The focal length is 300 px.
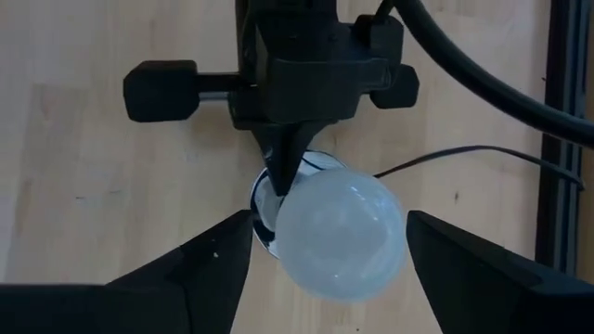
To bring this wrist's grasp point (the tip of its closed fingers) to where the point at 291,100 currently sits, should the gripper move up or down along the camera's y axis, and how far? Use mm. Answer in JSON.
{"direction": "up", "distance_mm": 49}

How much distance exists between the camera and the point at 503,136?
29.0 centimetres

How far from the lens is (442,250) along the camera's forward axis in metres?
0.08

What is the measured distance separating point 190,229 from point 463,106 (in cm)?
27.4

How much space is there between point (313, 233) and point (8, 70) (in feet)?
0.94

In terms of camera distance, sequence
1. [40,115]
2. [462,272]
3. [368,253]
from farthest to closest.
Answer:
1. [40,115]
2. [368,253]
3. [462,272]

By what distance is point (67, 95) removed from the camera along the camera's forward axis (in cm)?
24.7

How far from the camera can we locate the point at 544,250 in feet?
0.93

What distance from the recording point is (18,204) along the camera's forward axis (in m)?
0.24

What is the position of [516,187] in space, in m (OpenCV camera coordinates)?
(0.209, 0.019, 0.290)

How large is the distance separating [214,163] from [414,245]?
0.644 feet

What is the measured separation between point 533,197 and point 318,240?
0.27 m

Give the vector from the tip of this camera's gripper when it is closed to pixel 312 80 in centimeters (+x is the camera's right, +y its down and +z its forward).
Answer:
(-0.6, -5.7, 2.2)

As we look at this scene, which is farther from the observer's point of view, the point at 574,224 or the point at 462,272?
the point at 574,224

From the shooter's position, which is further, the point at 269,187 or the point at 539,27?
the point at 539,27

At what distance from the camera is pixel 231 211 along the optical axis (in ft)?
0.85

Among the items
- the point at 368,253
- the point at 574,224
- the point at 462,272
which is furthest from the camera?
the point at 574,224

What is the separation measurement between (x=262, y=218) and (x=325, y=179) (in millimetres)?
123

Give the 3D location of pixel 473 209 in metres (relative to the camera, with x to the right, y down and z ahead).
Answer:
(0.164, 0.039, 0.285)

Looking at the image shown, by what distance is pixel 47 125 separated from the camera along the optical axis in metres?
0.24

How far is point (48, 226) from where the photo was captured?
0.792ft

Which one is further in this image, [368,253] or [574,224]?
[574,224]

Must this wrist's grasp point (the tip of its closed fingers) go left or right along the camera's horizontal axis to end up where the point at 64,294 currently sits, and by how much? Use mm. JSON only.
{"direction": "left", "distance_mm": 38}

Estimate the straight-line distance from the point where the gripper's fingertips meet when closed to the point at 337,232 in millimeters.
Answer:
27

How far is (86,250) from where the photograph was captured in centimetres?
24.4

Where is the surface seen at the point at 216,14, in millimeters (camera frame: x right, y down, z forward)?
(-74, -135, 263)

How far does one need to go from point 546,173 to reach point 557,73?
0.321 feet
